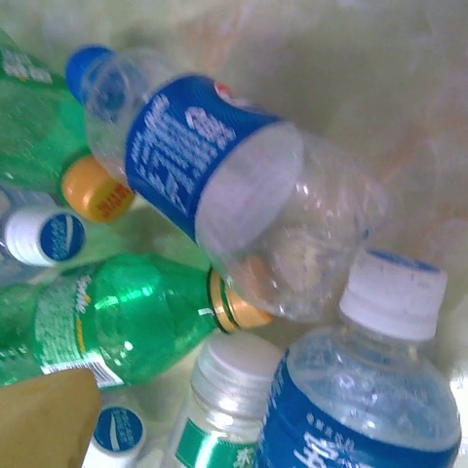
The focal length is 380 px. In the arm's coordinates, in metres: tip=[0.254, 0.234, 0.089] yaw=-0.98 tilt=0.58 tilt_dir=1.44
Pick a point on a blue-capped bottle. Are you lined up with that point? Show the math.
Blue-capped bottle: at (280, 209)
Going straight down, the gripper lands at: (335, 337)
Error right in the picture ≈ -0.013 m
Error up in the picture ≈ 0.042 m
Picture right, in the arm's axes = (cos(yaw), sin(yaw)) = (cos(-0.98), sin(-0.98)) = (0.557, -0.830)
Picture up, in the arm's axes = (-sin(yaw), cos(yaw)) = (0.830, 0.557)
Move = error right × picture right + error up × picture up = -0.013 × (0.557, -0.830) + 0.042 × (0.830, 0.557) = (0.028, 0.034) m
New position = tip + move = (0.254, 0.234) + (0.028, 0.034) = (0.282, 0.268) m
Length of the move = √(0.028² + 0.034²) = 0.044 m
Lined up (within 0.02 m)? 0.044 ≥ 0.02, so no
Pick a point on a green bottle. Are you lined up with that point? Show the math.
Green bottle: at (122, 317)
Going straight down, the gripper lands at: (335, 337)
Error right in the picture ≈ -0.085 m
Error up in the picture ≈ 0.001 m
Picture right, in the arm's axes = (cos(yaw), sin(yaw)) = (cos(-0.98), sin(-0.98)) = (0.557, -0.830)
Picture up, in the arm's axes = (-sin(yaw), cos(yaw)) = (0.830, 0.557)
Move = error right × picture right + error up × picture up = -0.085 × (0.557, -0.830) + 0.001 × (0.830, 0.557) = (-0.047, 0.071) m
New position = tip + move = (0.254, 0.234) + (-0.047, 0.071) = (0.207, 0.305) m
Length of the move = √((-0.047)² + 0.071²) = 0.085 m
Lined up (within 0.02 m)? 0.085 ≥ 0.02, so no
